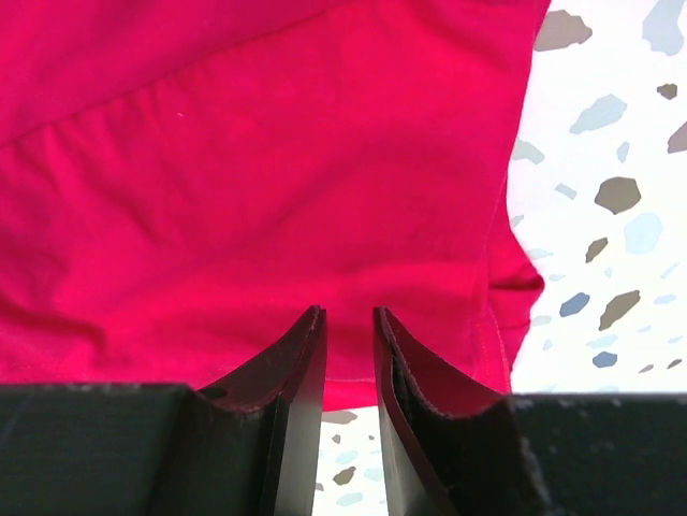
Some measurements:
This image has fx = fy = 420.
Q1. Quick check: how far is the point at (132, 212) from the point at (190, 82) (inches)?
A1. about 2.0 inches

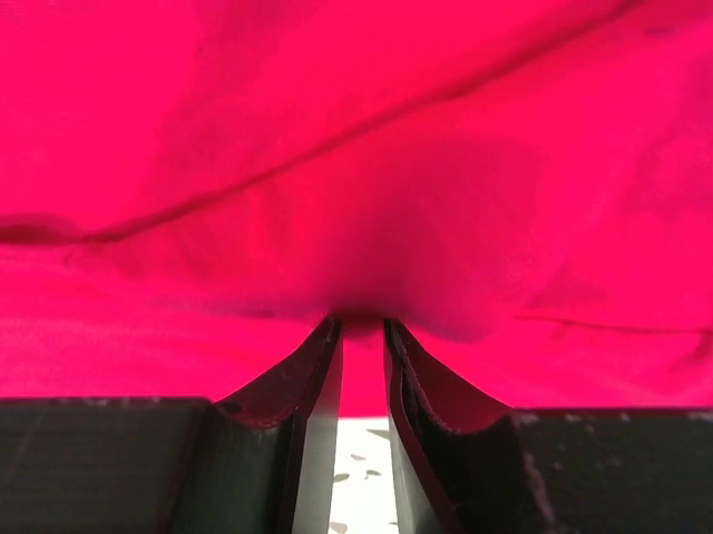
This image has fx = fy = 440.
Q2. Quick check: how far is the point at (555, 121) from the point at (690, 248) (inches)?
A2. about 2.7 inches

